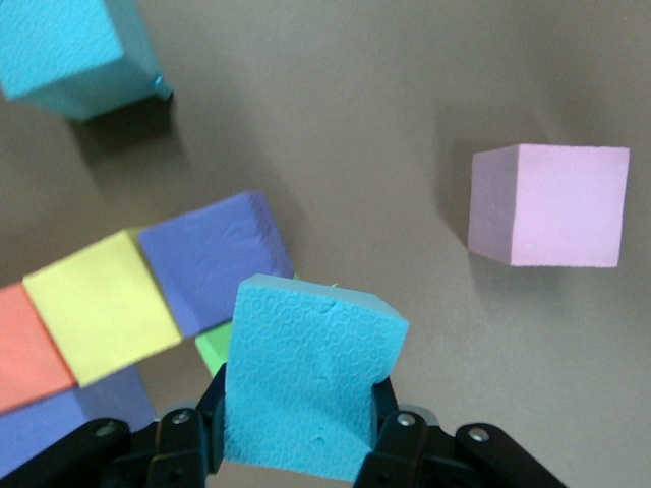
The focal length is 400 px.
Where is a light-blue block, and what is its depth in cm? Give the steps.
Position in the image: (312, 346)
Edges: (228, 364), (370, 389)
Apparent span = √((370 − 228)² + (389 − 364)²) = 144 px
Real span ≈ 4.9 cm
Depth = focal length × real span / apparent span = 400 × 4.9 / 144 = 13.6 cm
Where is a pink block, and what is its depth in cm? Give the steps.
Position in the image: (545, 202)
Edges: (546, 266), (550, 146)
Apparent span = √((550 − 546)² + (266 − 146)²) = 120 px
Real span ≈ 6.2 cm
Depth = focal length × real span / apparent span = 400 × 6.2 / 120 = 20.7 cm
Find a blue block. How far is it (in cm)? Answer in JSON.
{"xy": [199, 253], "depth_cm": 19.6}
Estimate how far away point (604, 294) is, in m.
0.27
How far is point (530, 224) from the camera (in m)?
0.20
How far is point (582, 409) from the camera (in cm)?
28.5
